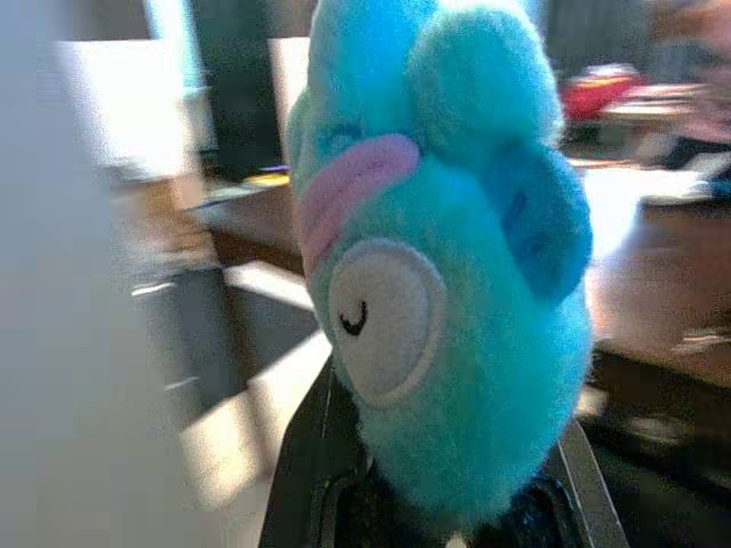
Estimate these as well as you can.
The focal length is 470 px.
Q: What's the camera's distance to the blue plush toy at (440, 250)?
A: 61 mm
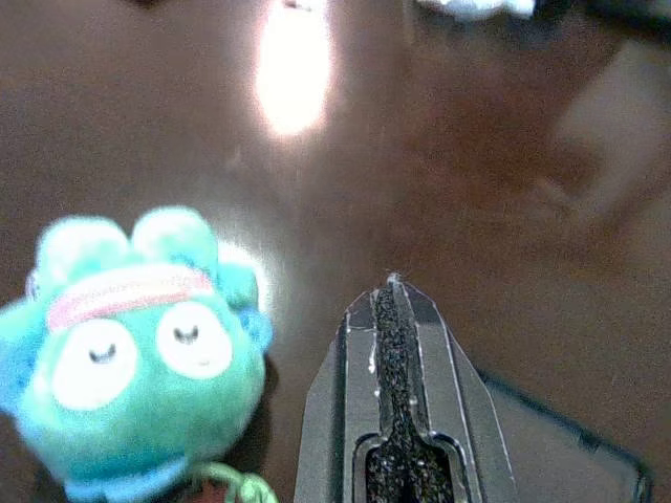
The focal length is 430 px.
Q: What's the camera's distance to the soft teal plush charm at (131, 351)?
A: 121 mm
